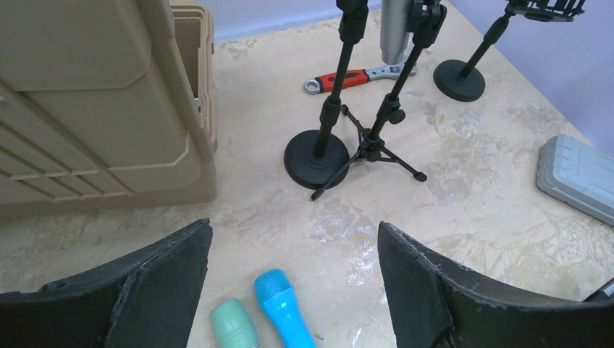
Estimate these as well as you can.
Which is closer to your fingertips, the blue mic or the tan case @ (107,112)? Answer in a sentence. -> From the fingertips, the nearer of the blue mic and the tan case is the tan case.
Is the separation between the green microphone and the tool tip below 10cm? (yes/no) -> no
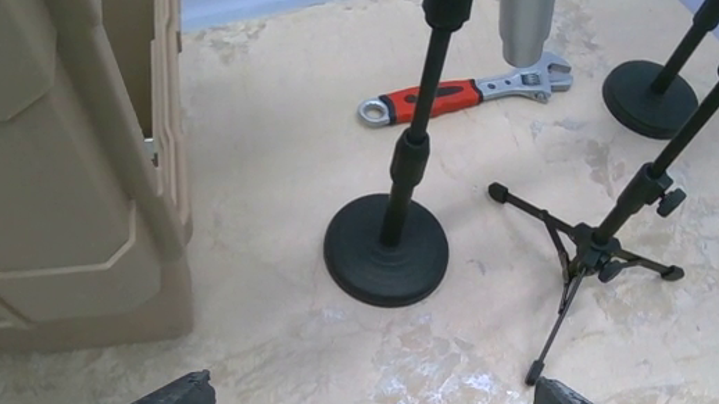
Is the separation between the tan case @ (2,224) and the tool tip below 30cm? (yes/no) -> yes
